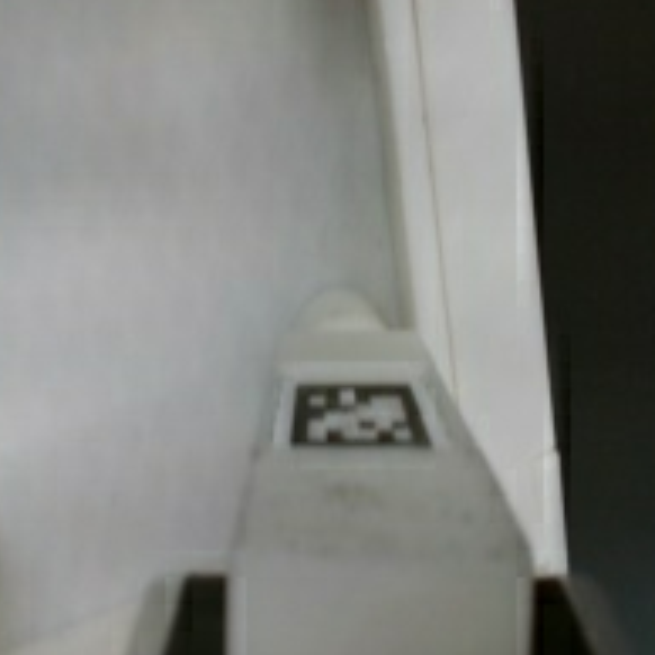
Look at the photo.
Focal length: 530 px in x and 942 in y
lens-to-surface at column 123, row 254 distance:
14.1 centimeters
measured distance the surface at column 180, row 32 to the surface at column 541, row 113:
9.5 centimeters
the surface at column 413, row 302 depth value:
11.8 centimeters
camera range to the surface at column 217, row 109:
13.8 centimeters
